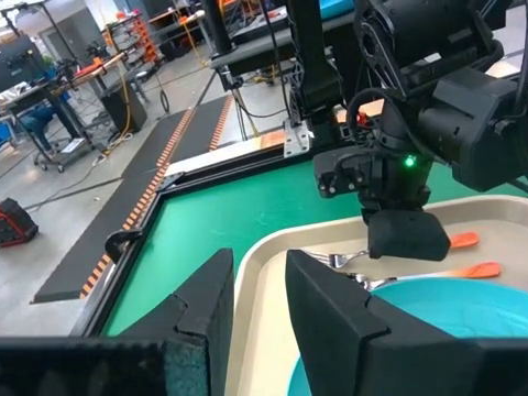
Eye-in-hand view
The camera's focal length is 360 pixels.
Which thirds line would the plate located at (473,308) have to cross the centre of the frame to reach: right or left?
left
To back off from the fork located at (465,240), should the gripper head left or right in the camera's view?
left
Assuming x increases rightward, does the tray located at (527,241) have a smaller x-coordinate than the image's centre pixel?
no
